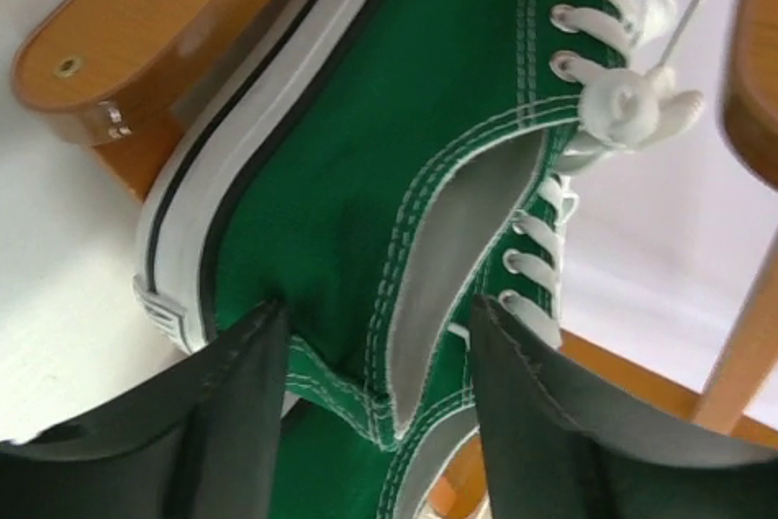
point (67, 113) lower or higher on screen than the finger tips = higher
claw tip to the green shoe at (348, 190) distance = 3 cm
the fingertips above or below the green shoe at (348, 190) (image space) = below
